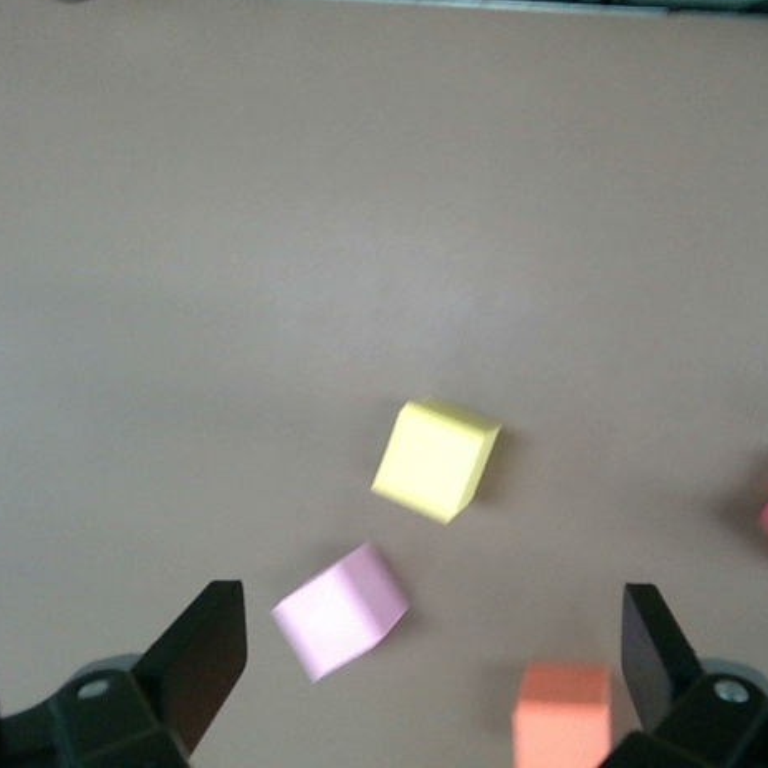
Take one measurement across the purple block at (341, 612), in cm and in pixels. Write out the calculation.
Physical span ≈ 6.3 cm
Opposite edges: (317, 576), (366, 649)
Span in the image = √((366 − 317)² + (649 − 576)²) = 88 px
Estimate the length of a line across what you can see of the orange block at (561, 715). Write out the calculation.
Physical span ≈ 6.4 cm
Opposite edges: (513, 715), (609, 715)
Span in the image = 609 − 513 = 96 px
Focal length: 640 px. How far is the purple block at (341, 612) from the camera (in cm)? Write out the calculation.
Depth = focal length × physical span / span in the image = 640 × 6.3 / 88 = 45.8 cm
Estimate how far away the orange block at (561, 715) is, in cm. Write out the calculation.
Depth = focal length × physical span / span in the image = 640 × 6.4 / 96 = 42.7 cm
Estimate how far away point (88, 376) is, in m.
0.571
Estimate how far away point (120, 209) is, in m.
0.558
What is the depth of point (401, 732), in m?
0.519
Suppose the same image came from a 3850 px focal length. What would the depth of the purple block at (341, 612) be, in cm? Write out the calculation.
Depth = focal length × physical span / span in the image = 3850 × 6.3 / 88 = 275.6 cm
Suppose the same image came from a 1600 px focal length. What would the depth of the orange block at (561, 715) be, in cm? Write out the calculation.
Depth = focal length × physical span / span in the image = 1600 × 6.4 / 96 = 106.7 cm
